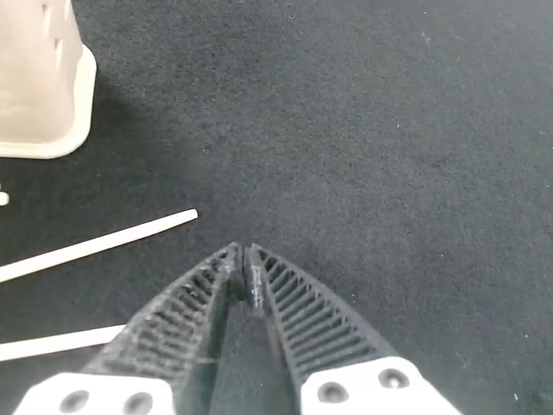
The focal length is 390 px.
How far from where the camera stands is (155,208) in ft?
0.60

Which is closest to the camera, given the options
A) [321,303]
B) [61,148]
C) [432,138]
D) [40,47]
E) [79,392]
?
[79,392]

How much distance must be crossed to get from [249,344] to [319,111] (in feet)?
0.43

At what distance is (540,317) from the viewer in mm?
199

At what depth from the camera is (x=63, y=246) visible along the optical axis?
0.545 feet

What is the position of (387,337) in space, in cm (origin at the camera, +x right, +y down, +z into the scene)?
(5.3, 6.1, 17.9)

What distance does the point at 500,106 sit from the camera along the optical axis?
25.8 cm

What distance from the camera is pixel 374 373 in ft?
0.26

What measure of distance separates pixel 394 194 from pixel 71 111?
0.17 metres

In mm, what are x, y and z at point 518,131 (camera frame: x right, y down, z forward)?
(158, -46, 252)

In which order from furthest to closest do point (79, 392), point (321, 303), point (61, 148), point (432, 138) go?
point (432, 138) → point (61, 148) → point (321, 303) → point (79, 392)

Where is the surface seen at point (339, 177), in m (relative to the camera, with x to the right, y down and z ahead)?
(0.036, -0.014, 0.210)

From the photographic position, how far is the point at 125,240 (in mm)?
173

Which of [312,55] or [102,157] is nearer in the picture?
[102,157]

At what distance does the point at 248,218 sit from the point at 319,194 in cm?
4.0

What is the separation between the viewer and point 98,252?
6.62 inches

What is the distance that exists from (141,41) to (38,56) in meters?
0.09

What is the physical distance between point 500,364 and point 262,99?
17.9 centimetres

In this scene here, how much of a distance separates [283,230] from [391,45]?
6.17 inches

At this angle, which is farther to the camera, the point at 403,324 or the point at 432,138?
the point at 432,138

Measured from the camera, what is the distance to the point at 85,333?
154mm

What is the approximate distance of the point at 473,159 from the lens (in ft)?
0.77
